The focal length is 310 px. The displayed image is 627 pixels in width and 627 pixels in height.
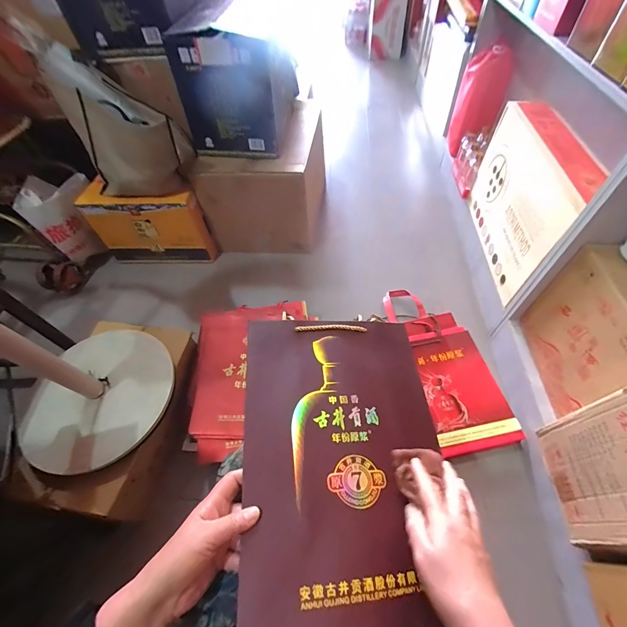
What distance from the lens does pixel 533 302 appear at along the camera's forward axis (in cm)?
79.0

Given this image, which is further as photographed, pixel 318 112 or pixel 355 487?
pixel 318 112

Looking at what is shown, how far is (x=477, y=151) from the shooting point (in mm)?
1114

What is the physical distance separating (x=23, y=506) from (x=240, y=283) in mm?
733

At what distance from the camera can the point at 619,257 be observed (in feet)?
1.990

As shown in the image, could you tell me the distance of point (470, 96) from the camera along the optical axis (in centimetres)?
117.8

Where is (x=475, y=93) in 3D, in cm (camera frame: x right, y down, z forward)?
(60.9, -82.6, 116.9)

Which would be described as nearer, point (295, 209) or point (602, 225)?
point (602, 225)

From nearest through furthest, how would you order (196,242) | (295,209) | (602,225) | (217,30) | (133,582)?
(133,582)
(602,225)
(217,30)
(295,209)
(196,242)

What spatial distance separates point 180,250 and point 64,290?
431 millimetres

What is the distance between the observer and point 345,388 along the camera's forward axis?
0.450 meters

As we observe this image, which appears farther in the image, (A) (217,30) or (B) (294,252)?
(B) (294,252)

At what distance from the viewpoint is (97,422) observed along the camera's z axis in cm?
66.1

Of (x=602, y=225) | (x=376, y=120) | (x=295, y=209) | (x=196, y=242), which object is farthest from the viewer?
(x=376, y=120)

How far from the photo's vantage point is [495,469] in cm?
75.3

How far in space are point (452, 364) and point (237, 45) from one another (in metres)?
1.019

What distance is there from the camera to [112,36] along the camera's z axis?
81.2 cm

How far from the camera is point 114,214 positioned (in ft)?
3.199

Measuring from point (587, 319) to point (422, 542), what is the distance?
590 millimetres

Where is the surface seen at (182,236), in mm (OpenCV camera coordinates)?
(-459, -270, 1092)

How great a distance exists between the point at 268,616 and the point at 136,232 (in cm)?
110.1

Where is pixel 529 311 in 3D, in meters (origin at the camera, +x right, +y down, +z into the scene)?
(0.559, -0.004, 0.805)

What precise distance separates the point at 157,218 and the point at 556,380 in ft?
3.928
